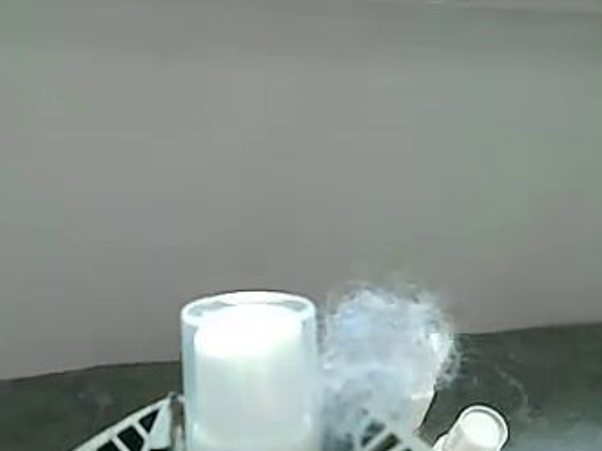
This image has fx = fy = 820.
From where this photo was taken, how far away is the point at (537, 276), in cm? The depth is 61.0cm.
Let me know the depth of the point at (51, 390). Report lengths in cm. Around 47.8cm.
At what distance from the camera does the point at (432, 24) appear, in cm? Its depth is about 46.1cm.
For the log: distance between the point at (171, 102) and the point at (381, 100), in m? About 0.122m.
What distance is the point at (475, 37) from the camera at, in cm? I'd say 47.7cm.
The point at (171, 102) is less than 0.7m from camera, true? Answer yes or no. Yes
